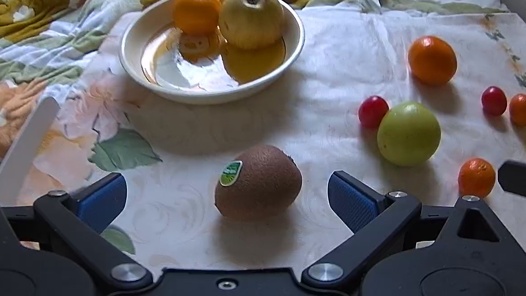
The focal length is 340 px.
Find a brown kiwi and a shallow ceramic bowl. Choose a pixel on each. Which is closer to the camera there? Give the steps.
Brown kiwi: pixel (267, 184), depth ~ 21.4 cm
Shallow ceramic bowl: pixel (155, 18), depth ~ 39.5 cm
Comparison: 21.4 < 39.5
Answer: brown kiwi
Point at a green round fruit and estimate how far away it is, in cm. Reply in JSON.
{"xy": [409, 131], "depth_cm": 22.8}
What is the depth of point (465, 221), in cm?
7.5
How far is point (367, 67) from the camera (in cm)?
33.9
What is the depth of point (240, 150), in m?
0.279
